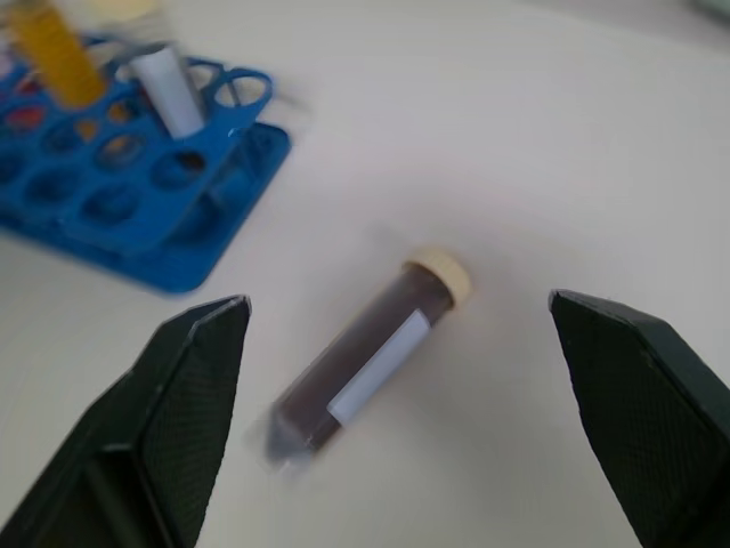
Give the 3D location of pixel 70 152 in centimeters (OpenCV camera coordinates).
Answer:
(-15.0, -6.3, 23.4)

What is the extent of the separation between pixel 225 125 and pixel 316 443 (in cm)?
16.6

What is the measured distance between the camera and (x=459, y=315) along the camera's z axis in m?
0.213

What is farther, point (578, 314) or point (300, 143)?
point (300, 143)

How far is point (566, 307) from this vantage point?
0.093 m

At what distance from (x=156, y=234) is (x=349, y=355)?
0.336 ft

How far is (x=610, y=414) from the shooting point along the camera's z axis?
7.7cm

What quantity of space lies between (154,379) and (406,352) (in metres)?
0.136

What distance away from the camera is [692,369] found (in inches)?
2.51

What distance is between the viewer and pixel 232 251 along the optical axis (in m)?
0.247

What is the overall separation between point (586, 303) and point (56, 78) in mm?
276

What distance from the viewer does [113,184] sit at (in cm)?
21.8

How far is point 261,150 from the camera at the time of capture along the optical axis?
0.278m

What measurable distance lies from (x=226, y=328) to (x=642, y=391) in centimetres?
7.2

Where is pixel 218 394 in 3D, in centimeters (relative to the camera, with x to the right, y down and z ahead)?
(-2.5, 2.2, 8.1)

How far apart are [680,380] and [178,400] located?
72mm

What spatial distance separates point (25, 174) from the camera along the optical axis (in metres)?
0.225

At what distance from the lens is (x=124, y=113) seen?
24.9cm

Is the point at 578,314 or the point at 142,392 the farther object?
the point at 578,314

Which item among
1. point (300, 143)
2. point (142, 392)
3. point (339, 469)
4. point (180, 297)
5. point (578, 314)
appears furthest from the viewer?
point (300, 143)

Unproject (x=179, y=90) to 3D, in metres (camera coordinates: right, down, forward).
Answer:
(-0.085, -0.088, 0.216)

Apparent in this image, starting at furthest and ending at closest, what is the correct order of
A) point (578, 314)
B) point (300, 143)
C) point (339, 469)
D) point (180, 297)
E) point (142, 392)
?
point (300, 143), point (180, 297), point (339, 469), point (578, 314), point (142, 392)

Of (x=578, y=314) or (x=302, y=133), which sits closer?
(x=578, y=314)
